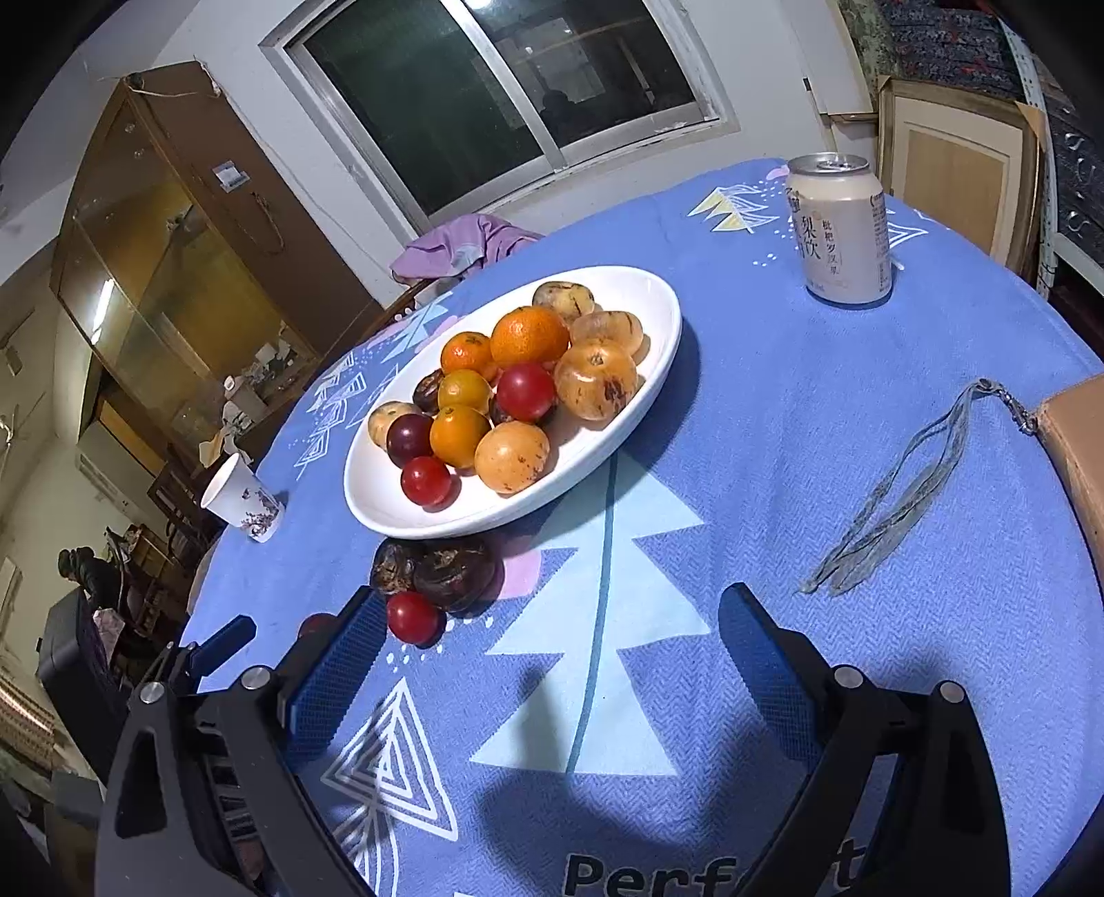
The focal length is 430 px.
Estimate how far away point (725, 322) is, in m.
0.25
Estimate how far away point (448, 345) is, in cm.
30.4
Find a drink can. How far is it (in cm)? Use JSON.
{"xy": [833, 191], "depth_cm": 15.5}
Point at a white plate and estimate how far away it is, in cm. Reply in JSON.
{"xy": [377, 502], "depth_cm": 26.0}
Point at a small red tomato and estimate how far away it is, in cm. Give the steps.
Position in the image: (526, 387)
Opposite edges: (505, 370), (546, 412)
Span in the image = sqrt((546 - 505)^2 + (412 - 370)^2) = 59 px
Physical span ≈ 3.1 cm
Distance from the camera = focal length * physical span / span in the image = 430 * 3.1 / 59 = 22.6 cm
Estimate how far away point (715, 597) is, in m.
0.15
